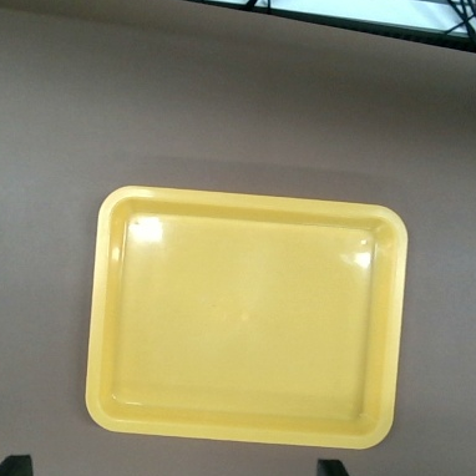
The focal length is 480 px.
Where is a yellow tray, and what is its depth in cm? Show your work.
Location: (248, 310)
Edge pixels: (92, 306), (399, 329)
Size in the image = √((399 − 92)² + (329 − 306)²) = 308 px
Actual size ≈ 33.3 cm
Distance from the camera = focal length × actual size ÷ size in the image = 480 × 33.3 ÷ 308 = 51.9 cm
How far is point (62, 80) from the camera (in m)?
0.545
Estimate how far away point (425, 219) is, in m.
0.546
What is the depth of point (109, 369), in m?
0.538
